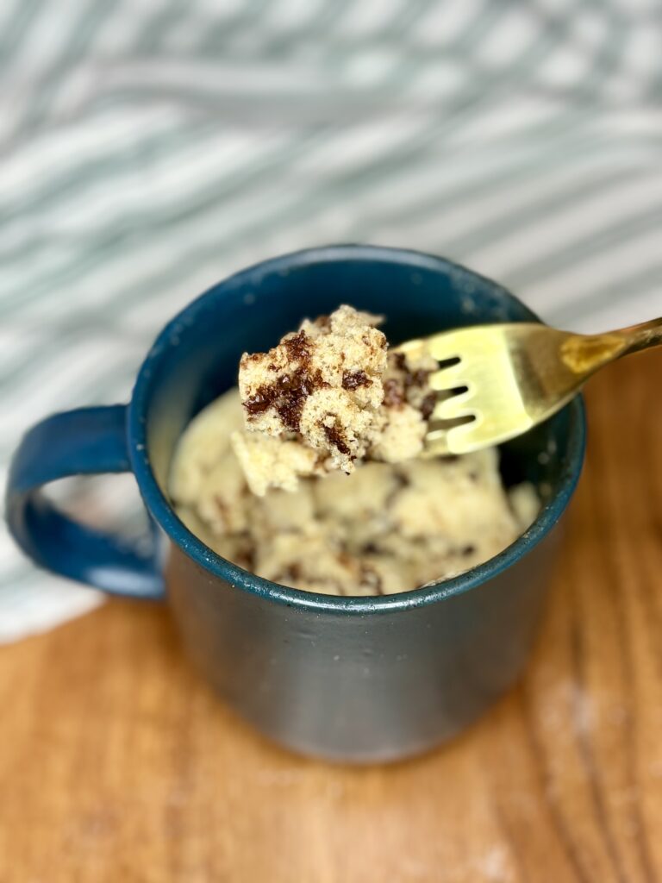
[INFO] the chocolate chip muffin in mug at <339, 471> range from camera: 36.1 centimetres
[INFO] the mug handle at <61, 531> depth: 37.9 centimetres
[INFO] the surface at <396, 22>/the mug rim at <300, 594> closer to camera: The mug rim at <300, 594>
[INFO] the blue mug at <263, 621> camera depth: 32.6 centimetres
